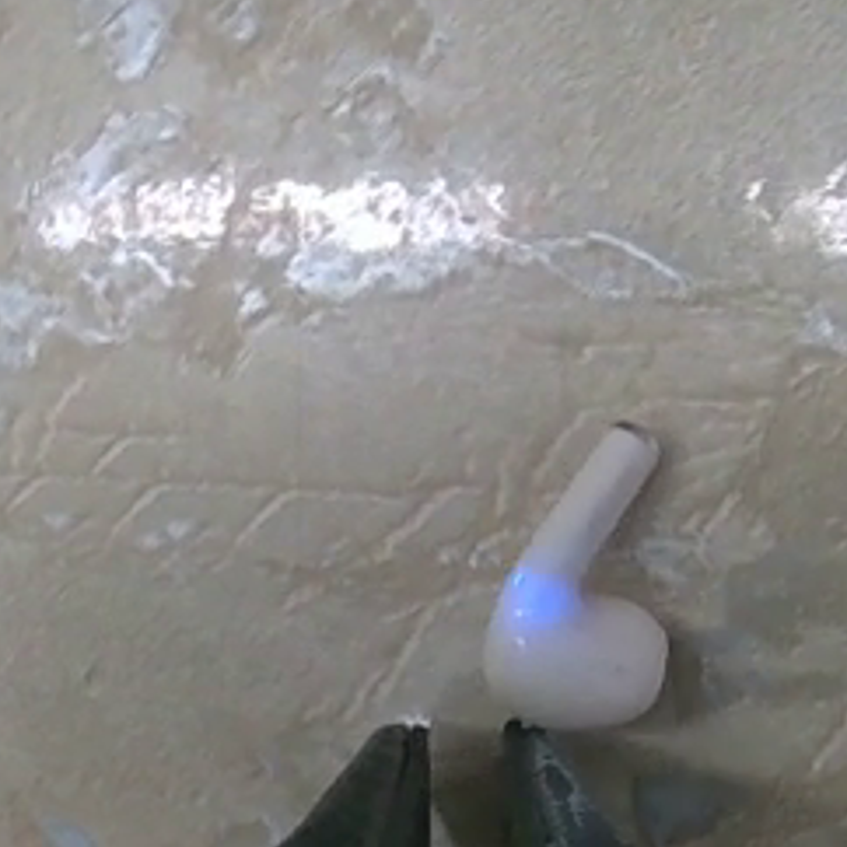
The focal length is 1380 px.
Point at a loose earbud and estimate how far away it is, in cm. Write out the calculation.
Pixel: (575, 638)
Endpoints: (575, 477), (575, 729)
Size in pixels = 729 - 477 = 252 px
Real size ≈ 2.7 cm
Depth = focal length · real size / size in pixels = 1380 · 2.7 / 252 = 14.8 cm
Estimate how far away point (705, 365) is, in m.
0.142
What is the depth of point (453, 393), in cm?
15.0
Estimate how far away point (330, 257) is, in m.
0.153
